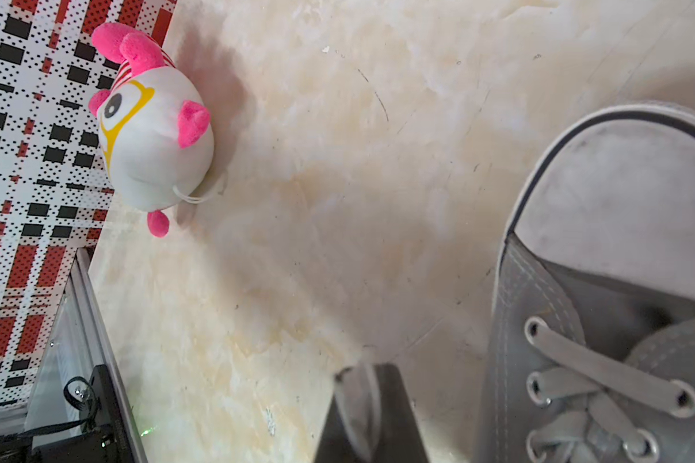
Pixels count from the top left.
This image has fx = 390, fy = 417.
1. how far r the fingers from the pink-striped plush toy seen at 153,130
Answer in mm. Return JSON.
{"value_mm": 292}
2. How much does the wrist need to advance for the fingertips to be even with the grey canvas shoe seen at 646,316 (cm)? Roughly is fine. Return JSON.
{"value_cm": 2}
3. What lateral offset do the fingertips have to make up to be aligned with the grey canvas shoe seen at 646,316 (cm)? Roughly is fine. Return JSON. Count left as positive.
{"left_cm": -8}
